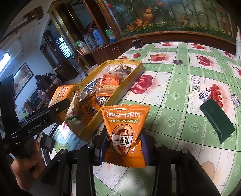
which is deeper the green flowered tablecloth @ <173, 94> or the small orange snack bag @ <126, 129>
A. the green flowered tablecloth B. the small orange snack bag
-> A.
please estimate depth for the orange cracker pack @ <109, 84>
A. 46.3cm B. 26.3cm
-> B.
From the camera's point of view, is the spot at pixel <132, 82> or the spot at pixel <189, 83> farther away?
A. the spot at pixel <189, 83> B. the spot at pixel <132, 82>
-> B.
